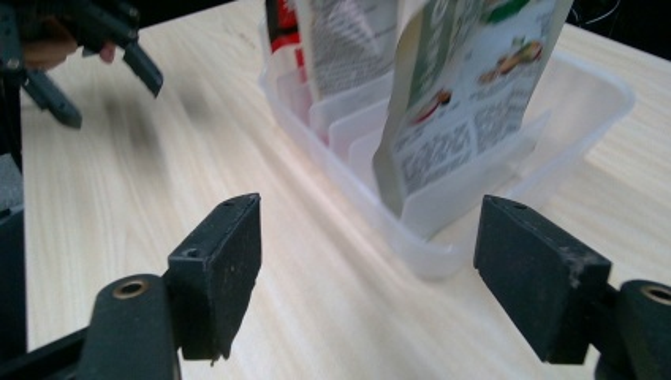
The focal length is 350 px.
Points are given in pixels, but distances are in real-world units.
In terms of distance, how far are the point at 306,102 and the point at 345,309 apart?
0.170 m

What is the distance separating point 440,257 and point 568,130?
13.2cm

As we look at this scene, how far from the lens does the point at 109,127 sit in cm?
34.9

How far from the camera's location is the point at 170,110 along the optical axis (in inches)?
14.17

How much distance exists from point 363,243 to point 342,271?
2.6cm

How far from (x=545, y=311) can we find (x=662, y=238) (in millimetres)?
235

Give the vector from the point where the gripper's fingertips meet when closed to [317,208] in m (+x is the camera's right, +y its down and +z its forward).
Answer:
(-0.022, 0.007, 0.150)

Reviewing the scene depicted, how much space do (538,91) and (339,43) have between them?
140 mm

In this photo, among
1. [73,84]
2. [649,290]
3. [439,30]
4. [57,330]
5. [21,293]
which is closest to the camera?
[649,290]

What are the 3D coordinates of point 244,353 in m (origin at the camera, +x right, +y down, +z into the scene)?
(-0.052, 0.095, 0.198)

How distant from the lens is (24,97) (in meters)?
0.391

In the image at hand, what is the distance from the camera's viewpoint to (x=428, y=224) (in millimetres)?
225

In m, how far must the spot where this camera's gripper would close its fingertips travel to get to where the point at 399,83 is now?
0.063

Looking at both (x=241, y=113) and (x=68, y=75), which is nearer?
(x=241, y=113)

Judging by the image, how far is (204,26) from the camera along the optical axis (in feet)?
1.586

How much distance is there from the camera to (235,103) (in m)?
0.358

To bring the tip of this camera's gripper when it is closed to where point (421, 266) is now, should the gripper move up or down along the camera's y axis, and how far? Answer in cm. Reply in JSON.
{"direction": "down", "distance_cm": 4.0}

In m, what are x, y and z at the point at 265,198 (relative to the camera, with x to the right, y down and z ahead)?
(-0.055, 0.007, 0.272)

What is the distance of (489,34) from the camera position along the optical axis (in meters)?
0.166

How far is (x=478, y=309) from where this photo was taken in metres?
0.206

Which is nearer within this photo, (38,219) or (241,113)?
(38,219)

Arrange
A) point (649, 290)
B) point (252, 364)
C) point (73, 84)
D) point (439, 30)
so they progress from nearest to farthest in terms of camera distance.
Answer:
point (649, 290)
point (439, 30)
point (252, 364)
point (73, 84)

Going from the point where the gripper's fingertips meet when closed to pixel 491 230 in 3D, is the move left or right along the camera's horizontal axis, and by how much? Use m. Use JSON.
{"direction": "right", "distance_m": 0.033}

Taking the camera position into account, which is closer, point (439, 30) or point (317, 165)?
point (439, 30)

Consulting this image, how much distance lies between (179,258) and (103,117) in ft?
1.232

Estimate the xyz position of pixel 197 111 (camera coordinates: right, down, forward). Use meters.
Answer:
(-0.143, -0.081, 0.355)

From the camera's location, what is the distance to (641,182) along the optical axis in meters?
0.259
